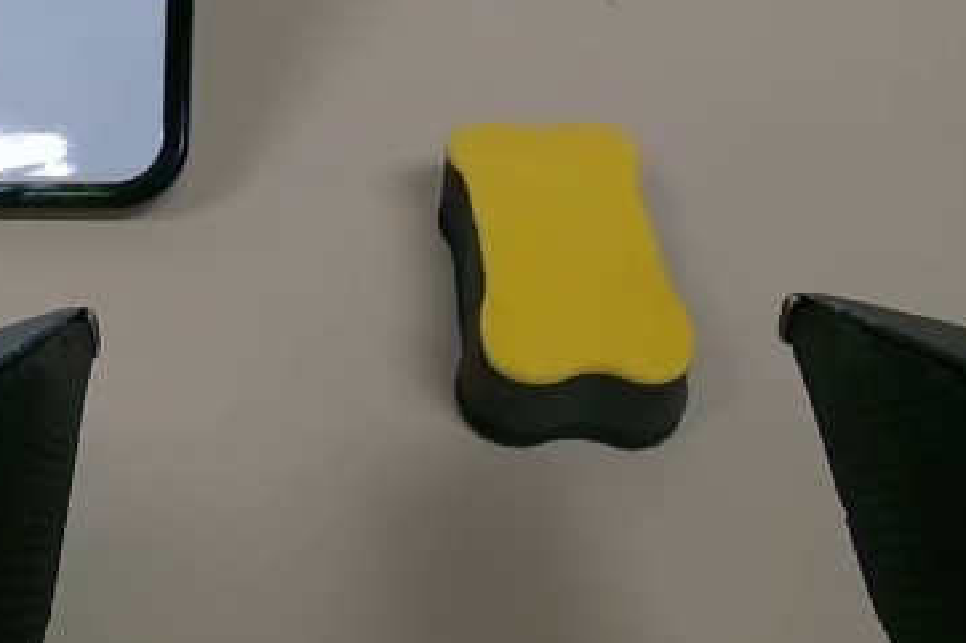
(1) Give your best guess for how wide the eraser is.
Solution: Approx. 39 millimeters.
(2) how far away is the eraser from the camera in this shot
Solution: Approx. 188 millimeters.
